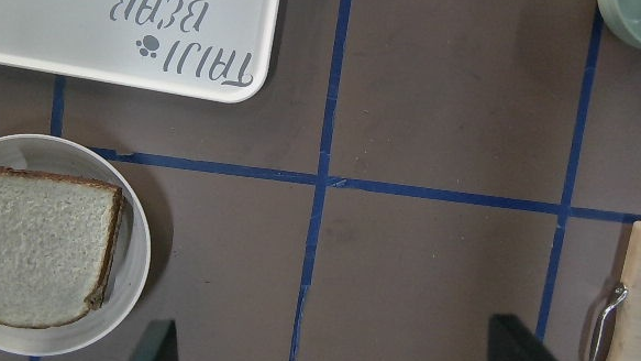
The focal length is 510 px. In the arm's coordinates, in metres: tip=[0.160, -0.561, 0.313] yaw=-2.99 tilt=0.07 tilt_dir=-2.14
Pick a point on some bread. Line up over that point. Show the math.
Bread: pixel (48, 227)
Going straight down, the gripper lands at: (291, 191)
Gap right in the image ~ -0.209 m
Gap up in the image ~ -0.021 m
Image right, in the arm's axes = (cos(yaw), sin(yaw)) = (cos(-2.99), sin(-2.99)) = (-0.989, -0.151)
Image up, in the arm's axes = (-sin(yaw), cos(yaw)) = (0.151, -0.989)
Move = gap right * image right + gap up * image up = -0.209 * (-0.989, -0.151) + (-0.021) * (0.151, -0.989) = (0.204, 0.052) m
Goal = tip + move = (0.160, -0.561) + (0.204, 0.052) = (0.364, -0.509) m
Length of the move = sqrt(0.204**2 + 0.052**2) = 0.211 m
Lined up to begin with (within 0.02 m)? 0.211 >= 0.02, so no
